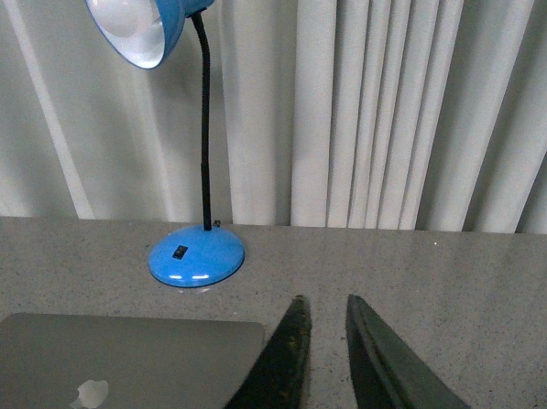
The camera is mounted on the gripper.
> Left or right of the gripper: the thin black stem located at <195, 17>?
left
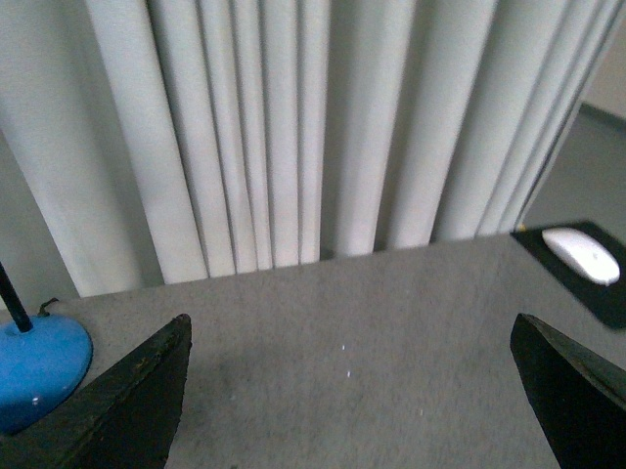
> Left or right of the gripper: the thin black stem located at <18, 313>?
left
